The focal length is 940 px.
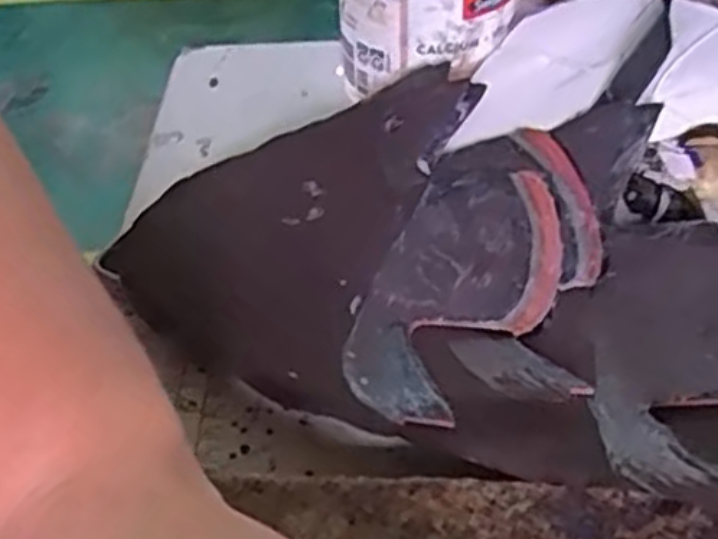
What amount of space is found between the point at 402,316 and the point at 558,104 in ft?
0.439

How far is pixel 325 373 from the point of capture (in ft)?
1.069

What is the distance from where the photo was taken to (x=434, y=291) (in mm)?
359

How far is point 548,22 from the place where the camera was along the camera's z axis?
0.480 m

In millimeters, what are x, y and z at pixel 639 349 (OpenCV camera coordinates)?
(100, 28, 343)

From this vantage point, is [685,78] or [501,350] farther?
[685,78]

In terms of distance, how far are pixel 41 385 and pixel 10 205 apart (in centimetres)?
7.7

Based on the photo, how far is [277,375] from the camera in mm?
325

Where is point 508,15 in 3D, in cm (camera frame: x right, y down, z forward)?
(7.5, -12.8, 47.5)

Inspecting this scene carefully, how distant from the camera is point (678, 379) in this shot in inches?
13.01

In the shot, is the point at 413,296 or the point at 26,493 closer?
the point at 26,493

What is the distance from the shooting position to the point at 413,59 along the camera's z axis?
1.522ft

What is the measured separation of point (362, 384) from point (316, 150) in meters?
0.148

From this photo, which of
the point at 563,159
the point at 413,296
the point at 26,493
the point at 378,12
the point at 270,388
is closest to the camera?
the point at 26,493

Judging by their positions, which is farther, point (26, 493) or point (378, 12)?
point (378, 12)

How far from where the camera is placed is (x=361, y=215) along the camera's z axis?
0.394 meters

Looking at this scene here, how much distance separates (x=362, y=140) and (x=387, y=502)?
195mm

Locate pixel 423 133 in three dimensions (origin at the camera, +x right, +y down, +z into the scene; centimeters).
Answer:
(2.9, -6.1, 42.5)

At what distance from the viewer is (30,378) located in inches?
8.72

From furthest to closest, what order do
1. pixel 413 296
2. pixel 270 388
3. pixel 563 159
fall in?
1. pixel 563 159
2. pixel 413 296
3. pixel 270 388

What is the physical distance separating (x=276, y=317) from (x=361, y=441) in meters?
0.055

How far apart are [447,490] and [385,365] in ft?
0.180

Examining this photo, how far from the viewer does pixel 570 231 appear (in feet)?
1.265
